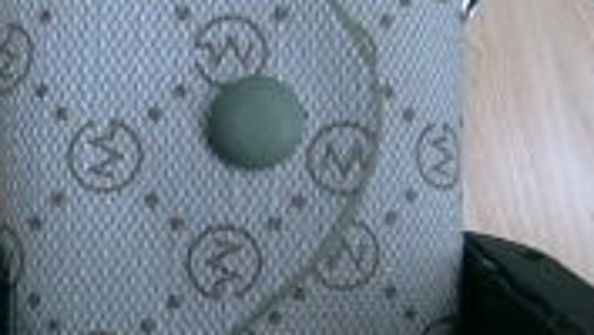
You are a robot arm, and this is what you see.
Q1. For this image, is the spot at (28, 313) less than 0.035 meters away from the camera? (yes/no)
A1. No

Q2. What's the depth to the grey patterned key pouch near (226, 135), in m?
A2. 0.08 meters

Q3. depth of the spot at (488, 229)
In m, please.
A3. 0.33 meters

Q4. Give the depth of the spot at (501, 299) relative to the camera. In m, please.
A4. 0.09 meters

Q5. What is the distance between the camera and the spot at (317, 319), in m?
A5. 0.09 meters

